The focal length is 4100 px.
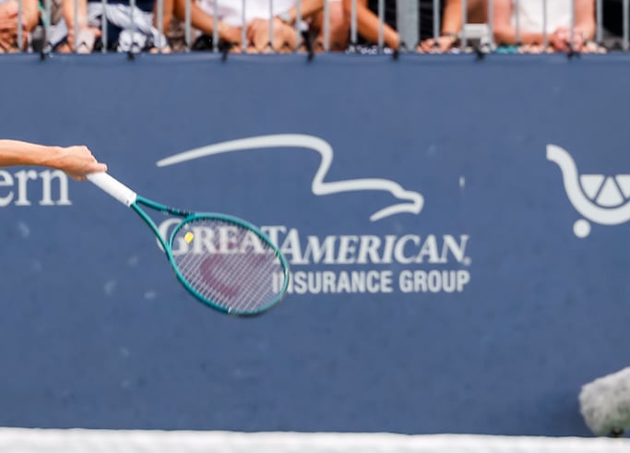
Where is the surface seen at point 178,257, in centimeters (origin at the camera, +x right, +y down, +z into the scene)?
(-56, 13, 1679)

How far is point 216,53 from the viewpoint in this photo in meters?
17.4

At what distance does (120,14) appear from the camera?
1764cm

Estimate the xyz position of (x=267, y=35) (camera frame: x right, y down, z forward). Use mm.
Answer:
(-204, -829, 17806)

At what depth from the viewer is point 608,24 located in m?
19.0

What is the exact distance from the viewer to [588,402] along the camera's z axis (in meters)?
17.4

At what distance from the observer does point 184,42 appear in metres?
17.9

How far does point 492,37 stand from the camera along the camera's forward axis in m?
17.8

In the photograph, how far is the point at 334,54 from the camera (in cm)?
1744

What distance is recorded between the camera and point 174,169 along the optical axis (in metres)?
17.4

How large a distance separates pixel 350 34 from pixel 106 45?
115 cm

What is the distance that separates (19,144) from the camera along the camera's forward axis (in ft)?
42.9

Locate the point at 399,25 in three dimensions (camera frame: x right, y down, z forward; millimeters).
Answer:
(363, -860, 17535)
